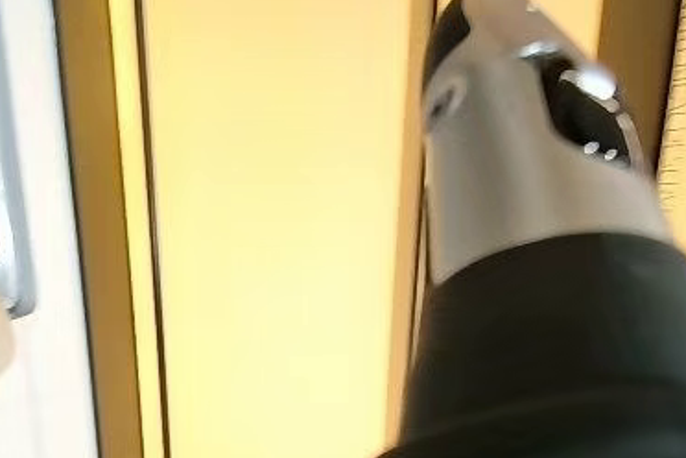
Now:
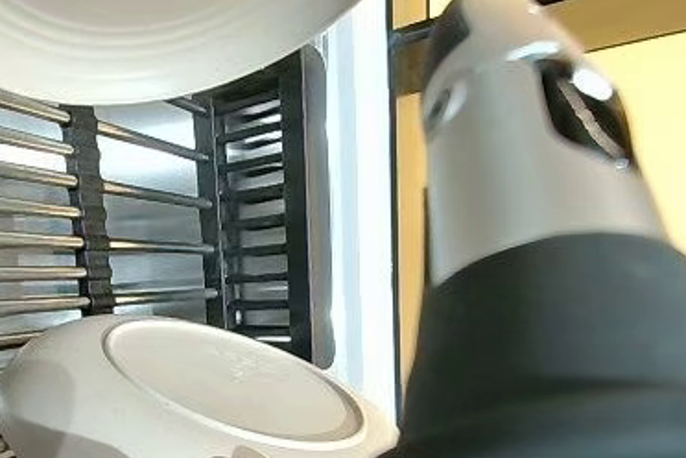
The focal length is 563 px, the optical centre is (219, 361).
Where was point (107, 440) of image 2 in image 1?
out of view
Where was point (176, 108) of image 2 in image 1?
out of view
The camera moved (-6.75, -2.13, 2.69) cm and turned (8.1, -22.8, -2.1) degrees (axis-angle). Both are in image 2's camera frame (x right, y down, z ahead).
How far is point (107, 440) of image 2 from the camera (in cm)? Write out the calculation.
Match in image 1: out of view, so can't triangulate
Estimated depth: about 16.0 cm
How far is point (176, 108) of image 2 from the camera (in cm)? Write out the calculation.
Match in image 1: out of view, so can't triangulate
Estimated depth: about 36.4 cm
